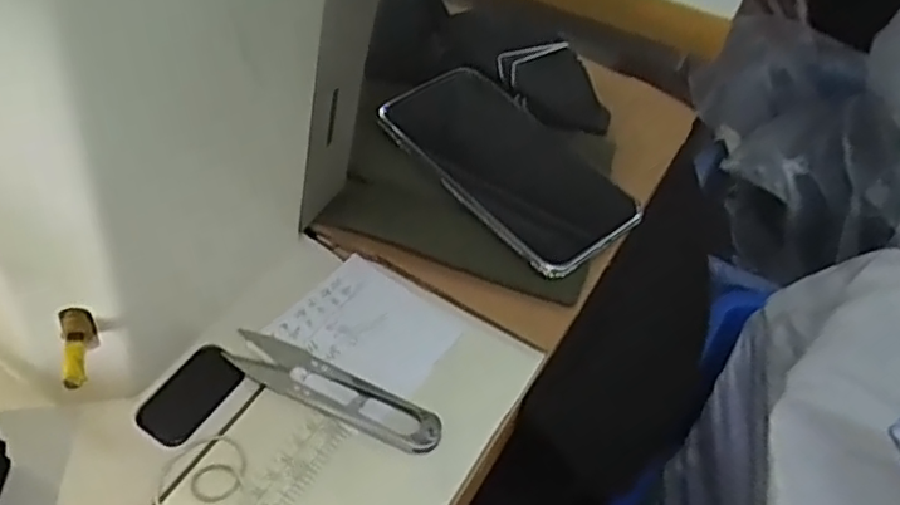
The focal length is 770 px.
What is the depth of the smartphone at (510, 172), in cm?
46.6
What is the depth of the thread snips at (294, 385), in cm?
38.6
